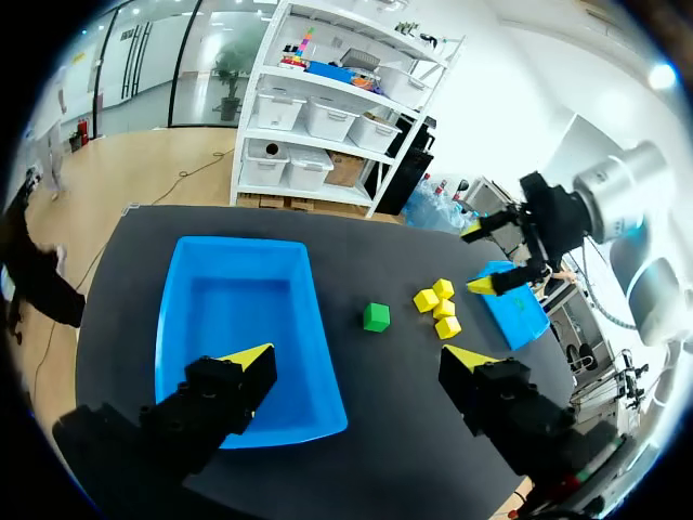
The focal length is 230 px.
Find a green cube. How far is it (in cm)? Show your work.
Pixel: (376, 316)
Opposite edges: (376, 303), (376, 332)
Size in the image = 332 − 303 = 29 px
Actual size ≈ 4.2 cm
Distance from the camera = focal length × actual size ÷ size in the image = 230 × 4.2 ÷ 29 = 33.3 cm
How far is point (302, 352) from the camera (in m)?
0.260
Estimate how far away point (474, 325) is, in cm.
43.4
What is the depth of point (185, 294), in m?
0.227
